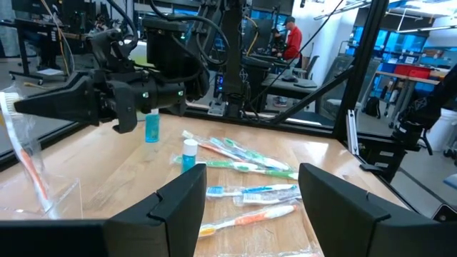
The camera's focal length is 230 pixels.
In image space from the wrist cam, does the gripper go up or down toward the toothbrush at (278, 211)?
Answer:
down
Looking at the image, how far left or right of the fingertips is the toothbrush at (278, 211)?
Answer:
right 6.7 centimetres
how far forward must the claw go to be level with the toothbrush at (278, 211)
Answer:
20.7 centimetres
